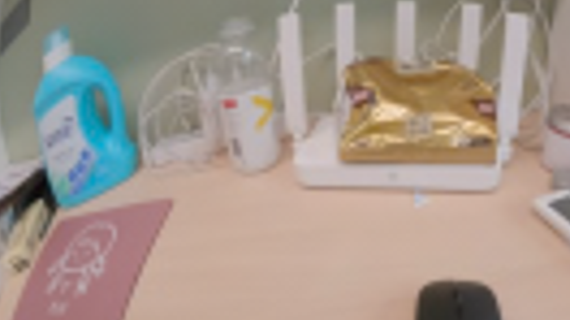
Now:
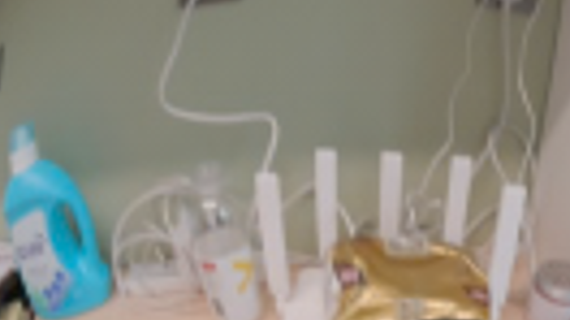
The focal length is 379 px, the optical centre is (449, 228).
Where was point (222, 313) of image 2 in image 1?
[239, 154]
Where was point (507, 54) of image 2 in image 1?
out of view
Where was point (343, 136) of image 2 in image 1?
out of view
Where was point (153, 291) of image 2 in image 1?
[176, 157]
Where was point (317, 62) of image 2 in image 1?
out of view
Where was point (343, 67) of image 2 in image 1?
out of view
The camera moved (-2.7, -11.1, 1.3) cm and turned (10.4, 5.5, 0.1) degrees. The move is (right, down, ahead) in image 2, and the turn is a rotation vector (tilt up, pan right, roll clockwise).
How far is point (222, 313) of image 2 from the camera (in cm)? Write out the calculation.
Match in image 1: (239, 154)
Lens distortion: too large to triangulate
Depth ≈ 35.6 cm
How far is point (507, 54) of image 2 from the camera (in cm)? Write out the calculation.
Match in image 1: out of view, so can't triangulate
Depth ≈ 47.2 cm
